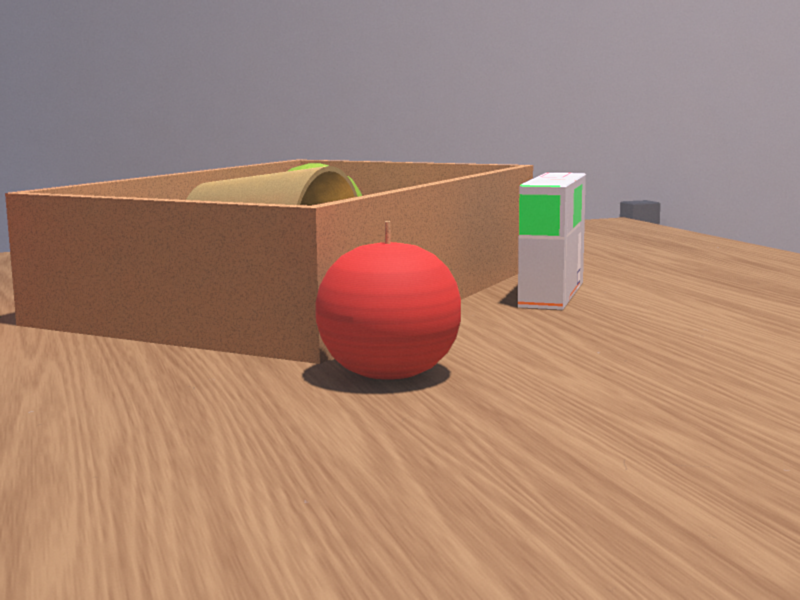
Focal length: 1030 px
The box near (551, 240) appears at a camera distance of 60 cm.
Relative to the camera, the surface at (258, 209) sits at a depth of 49 cm.
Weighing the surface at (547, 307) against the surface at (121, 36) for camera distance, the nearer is the surface at (547, 307).
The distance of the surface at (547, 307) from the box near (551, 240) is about 4 cm.
